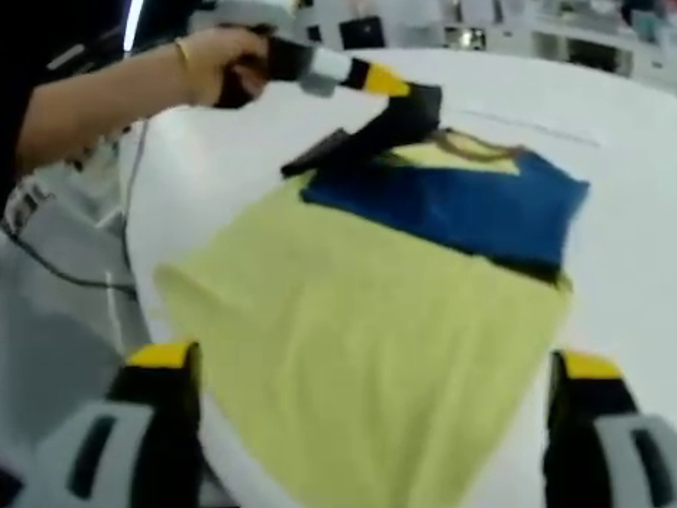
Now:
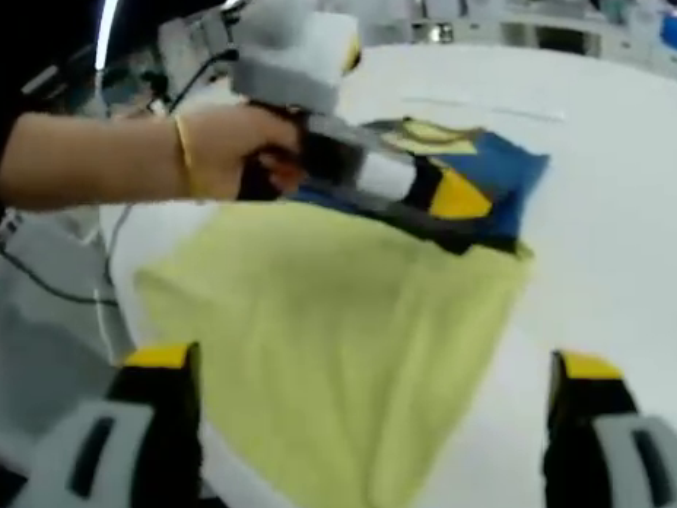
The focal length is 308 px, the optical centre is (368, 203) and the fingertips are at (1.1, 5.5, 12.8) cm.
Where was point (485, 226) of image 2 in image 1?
[526, 252]
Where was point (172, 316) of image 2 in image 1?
[197, 318]
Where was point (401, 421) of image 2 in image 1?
[441, 442]
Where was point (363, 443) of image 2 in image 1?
[397, 461]
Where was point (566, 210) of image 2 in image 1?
[604, 242]
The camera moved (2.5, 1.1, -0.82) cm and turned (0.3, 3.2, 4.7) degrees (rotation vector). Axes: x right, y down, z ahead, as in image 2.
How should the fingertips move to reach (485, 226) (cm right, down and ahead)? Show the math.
Same point in image 1: (526, 252)
Lens distortion: too large to triangulate
Estimated depth ≈ 24.9 cm
Right of the camera ≈ 10.0 cm
Down from the camera ≈ 2.0 cm
From the fingertips = (right, down, depth) - fingertips = (10.0, 2.0, 24.9) - (1.1, 5.5, 12.8) = (8.9, -3.5, 12.1) cm
Between the fingers? no
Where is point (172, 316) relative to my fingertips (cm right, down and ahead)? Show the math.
Same point in image 1: (197, 318)
Lens distortion: too large to triangulate
Estimated depth ≈ 23.7 cm
Right of the camera ≈ -18.7 cm
Down from the camera ≈ 10.8 cm
From the fingertips = (right, down, depth) - fingertips = (-18.7, 10.8, 23.7) - (1.1, 5.5, 12.8) = (-19.8, 5.3, 10.9) cm
Between the fingers? no
